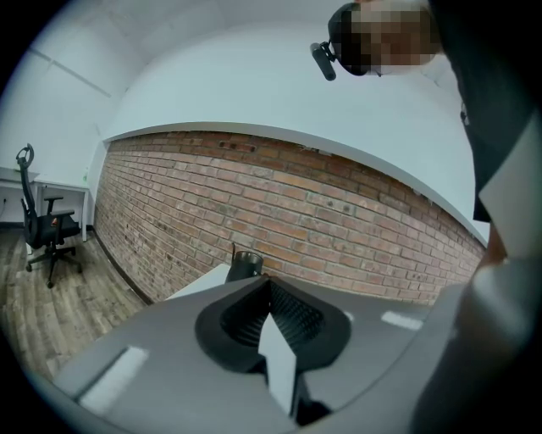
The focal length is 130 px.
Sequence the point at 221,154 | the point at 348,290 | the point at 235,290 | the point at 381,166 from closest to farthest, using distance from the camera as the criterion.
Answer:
the point at 235,290 < the point at 381,166 < the point at 348,290 < the point at 221,154

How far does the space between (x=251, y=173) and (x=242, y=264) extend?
43.1 cm

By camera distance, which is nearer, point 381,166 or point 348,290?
point 381,166

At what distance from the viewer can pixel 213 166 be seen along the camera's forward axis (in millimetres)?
652

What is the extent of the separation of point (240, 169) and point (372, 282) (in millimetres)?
909

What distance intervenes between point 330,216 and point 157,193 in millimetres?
1075

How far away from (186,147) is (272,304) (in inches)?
37.56

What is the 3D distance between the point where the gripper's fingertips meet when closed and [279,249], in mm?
493

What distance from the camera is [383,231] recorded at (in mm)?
516

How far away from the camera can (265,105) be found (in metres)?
0.47

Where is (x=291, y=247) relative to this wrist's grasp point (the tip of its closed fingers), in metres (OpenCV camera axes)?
(0.097, 0.091, 0.472)

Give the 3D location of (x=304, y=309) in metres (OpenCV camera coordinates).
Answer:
(0.021, 0.055, 0.064)

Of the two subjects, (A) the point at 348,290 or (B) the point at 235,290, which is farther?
(A) the point at 348,290

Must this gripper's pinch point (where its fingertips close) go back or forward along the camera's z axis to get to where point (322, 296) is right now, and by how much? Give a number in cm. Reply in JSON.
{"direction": "back", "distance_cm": 4.2}

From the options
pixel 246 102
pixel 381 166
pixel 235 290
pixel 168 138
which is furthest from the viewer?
pixel 168 138

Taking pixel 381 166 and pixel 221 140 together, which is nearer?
pixel 381 166

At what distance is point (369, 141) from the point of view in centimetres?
40.5

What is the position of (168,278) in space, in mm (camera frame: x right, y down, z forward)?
(-682, 425, 689)

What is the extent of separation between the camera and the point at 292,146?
0.59 m

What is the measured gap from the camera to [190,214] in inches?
26.21

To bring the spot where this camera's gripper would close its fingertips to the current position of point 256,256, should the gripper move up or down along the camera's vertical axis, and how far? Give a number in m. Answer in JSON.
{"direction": "down", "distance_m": 0.103}

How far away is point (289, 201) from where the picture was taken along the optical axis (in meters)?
0.59

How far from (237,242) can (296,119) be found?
2.023 feet

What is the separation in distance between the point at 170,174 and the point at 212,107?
1.620 feet

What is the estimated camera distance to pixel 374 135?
1.313 ft

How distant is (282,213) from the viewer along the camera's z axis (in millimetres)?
593

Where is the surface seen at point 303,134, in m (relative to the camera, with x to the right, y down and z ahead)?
(0.139, -0.332, 0.458)
